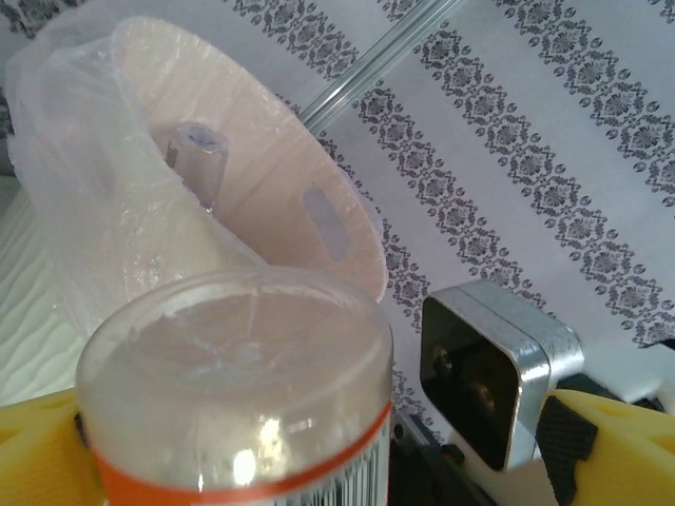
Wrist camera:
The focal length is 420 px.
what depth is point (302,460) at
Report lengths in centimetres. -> 6.8
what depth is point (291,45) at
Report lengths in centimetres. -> 58.5
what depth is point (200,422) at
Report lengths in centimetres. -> 6.4
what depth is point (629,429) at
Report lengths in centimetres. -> 7.0
